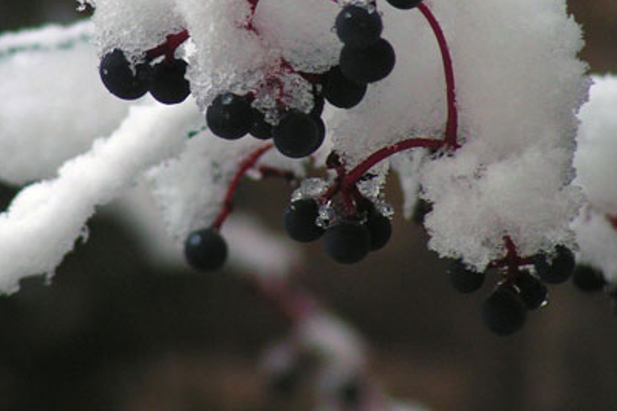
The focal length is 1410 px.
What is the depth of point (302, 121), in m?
0.161
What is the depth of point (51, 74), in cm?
25.3
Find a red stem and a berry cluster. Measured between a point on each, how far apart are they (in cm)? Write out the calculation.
Red stem: pixel (447, 76), depth ≈ 17.6 cm
Berry cluster: pixel (339, 78), depth ≈ 16.5 cm
Offset across the image ≈ 1.4 cm
Depth offset = 17.6 − 16.5 = 1.1 cm
Straight-line distance = √(offset across the image² + depth offset²) = √(1.4² + 1.1²) = 1.8 cm
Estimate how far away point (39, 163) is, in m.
0.245
